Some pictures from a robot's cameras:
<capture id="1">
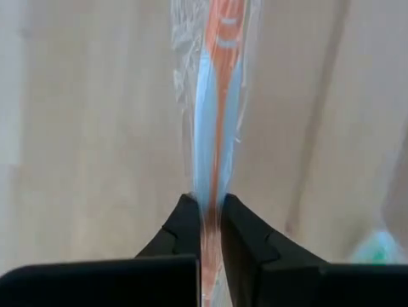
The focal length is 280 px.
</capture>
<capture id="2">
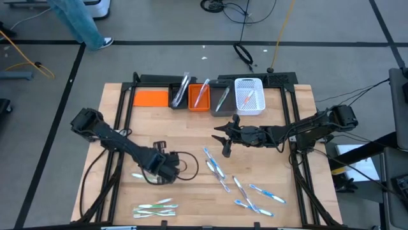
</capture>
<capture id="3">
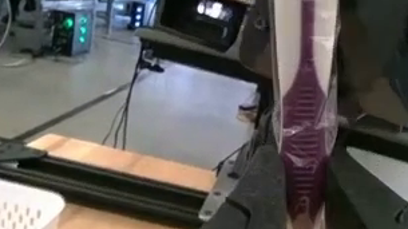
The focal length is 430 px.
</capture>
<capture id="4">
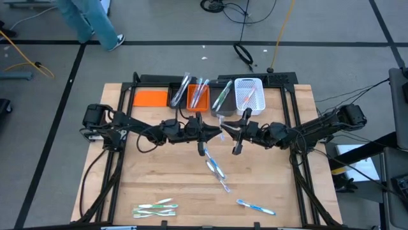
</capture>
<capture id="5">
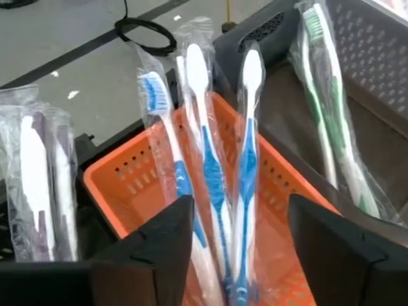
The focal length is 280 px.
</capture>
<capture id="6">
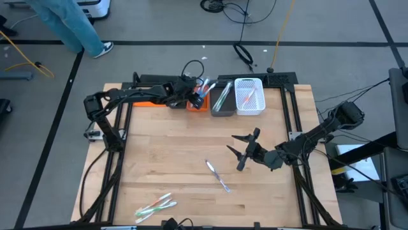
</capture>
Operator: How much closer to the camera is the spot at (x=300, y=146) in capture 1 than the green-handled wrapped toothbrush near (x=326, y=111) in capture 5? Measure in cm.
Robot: 6.0 cm
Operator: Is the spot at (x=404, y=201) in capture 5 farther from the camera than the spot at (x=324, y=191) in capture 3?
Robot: Yes
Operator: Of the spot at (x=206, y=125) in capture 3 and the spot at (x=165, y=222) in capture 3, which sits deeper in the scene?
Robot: The spot at (x=206, y=125) in capture 3
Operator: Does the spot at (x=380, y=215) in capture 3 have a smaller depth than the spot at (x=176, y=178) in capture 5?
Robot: Yes
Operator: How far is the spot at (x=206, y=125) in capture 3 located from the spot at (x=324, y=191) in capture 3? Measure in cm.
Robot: 332.3 cm
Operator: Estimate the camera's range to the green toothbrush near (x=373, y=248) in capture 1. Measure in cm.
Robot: 16.3 cm
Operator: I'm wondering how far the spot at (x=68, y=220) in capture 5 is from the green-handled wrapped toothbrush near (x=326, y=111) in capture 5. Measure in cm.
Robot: 20.3 cm
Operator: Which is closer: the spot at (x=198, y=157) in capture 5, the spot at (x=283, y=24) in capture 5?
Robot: The spot at (x=198, y=157) in capture 5
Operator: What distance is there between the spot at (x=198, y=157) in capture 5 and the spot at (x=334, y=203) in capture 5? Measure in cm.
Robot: 9.2 cm
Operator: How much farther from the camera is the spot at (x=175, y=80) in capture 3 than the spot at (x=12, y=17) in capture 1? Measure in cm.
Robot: 425.9 cm
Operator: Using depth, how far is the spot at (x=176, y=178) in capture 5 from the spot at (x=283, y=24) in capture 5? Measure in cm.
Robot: 16.7 cm
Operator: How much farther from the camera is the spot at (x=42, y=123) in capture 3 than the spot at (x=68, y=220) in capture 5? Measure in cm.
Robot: 286.1 cm
